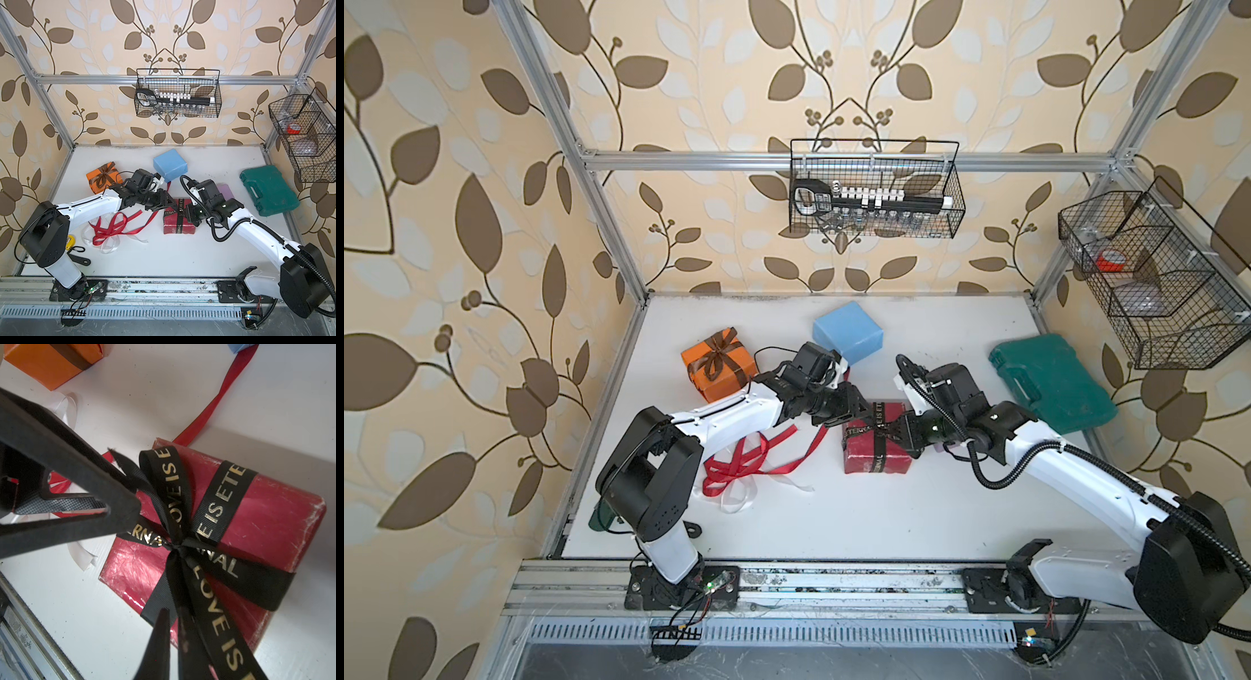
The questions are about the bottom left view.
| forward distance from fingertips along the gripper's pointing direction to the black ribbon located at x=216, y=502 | 2.3 inches. |
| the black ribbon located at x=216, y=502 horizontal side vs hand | Right. |
